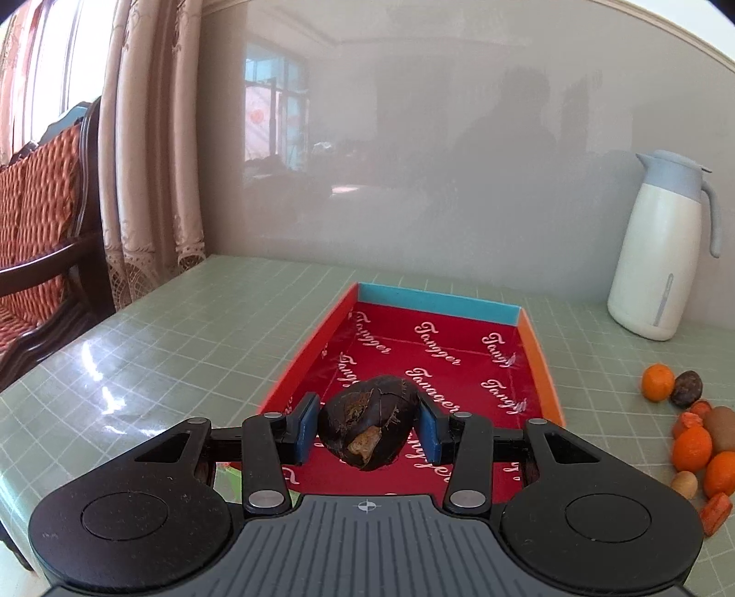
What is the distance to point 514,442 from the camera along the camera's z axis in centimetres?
9.0

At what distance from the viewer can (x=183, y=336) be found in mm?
335

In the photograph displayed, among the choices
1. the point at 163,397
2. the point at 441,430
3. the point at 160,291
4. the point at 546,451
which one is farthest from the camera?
the point at 160,291

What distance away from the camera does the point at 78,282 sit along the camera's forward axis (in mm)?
533

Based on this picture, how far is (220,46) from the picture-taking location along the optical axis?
46.6 cm

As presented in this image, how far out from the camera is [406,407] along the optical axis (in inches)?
4.99

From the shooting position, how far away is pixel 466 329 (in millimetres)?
329

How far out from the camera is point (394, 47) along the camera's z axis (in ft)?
1.369

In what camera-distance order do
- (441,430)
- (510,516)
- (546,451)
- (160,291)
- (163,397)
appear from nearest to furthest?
(510,516), (546,451), (441,430), (163,397), (160,291)

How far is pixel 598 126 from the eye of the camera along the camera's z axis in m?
0.381

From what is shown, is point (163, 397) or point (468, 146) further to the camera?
point (468, 146)

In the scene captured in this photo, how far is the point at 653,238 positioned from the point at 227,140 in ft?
2.372

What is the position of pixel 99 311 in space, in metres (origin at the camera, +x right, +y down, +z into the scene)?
(-0.585, -0.013, 0.582)

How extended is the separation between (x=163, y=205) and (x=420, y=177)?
0.469 meters

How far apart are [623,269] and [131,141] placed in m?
0.817

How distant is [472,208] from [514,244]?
0.088 metres

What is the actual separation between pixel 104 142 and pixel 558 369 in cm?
77.9

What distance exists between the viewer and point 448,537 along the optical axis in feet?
0.162

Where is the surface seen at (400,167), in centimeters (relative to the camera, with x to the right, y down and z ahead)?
(5.3, -23.7, 50.3)

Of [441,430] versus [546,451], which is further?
[441,430]

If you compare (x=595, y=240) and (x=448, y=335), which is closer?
(x=448, y=335)

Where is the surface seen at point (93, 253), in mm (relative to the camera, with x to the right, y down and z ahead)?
(-565, -133, 532)

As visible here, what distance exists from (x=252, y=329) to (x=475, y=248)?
363 mm
